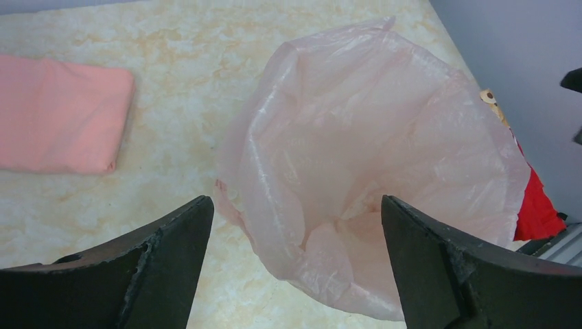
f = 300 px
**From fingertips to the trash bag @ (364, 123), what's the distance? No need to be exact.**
About 8 inches straight-line.

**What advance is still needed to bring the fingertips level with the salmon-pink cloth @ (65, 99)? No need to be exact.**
The salmon-pink cloth: 10 inches.

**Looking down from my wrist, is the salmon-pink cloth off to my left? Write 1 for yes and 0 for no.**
1

